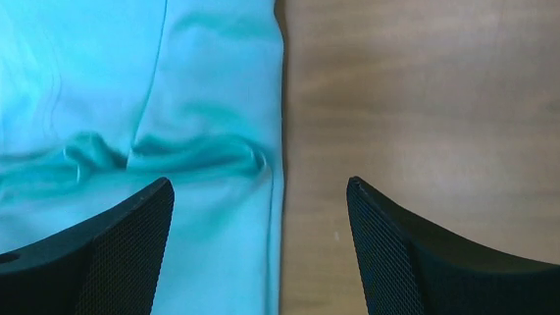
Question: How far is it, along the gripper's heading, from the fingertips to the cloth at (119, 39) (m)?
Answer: The forward distance from the fingertips along the gripper's pointing direction to the cloth is 0.121 metres.

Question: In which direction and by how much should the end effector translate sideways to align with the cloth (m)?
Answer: The left/right displacement of the cloth relative to the tool tip is 0.090 metres to the left.

